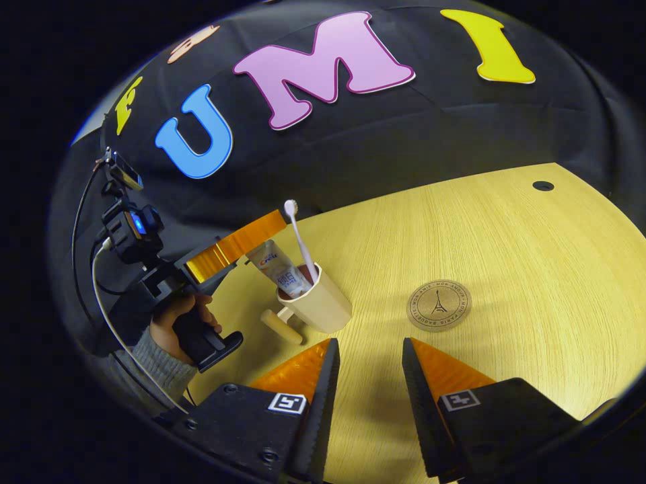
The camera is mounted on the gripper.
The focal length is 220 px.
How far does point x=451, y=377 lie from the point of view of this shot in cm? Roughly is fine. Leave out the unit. 7
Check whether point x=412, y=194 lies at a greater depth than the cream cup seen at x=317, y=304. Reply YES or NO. YES
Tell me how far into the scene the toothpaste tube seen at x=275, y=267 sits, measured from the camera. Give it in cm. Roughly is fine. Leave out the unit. 29
